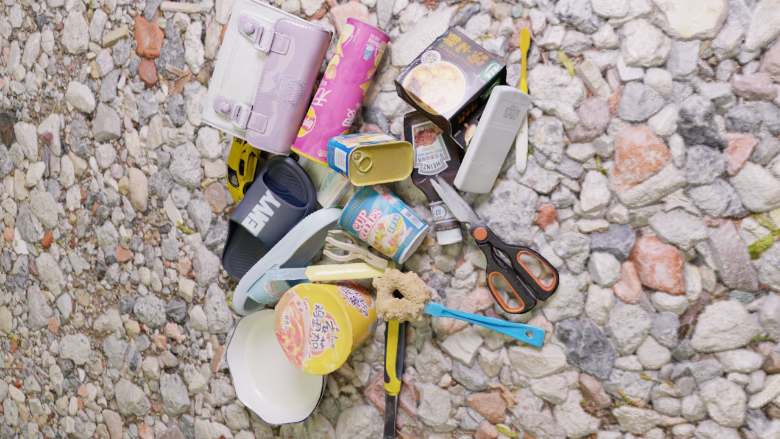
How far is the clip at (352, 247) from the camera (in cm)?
84.8
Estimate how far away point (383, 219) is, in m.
0.77
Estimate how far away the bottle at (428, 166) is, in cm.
80.2
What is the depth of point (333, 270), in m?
0.83
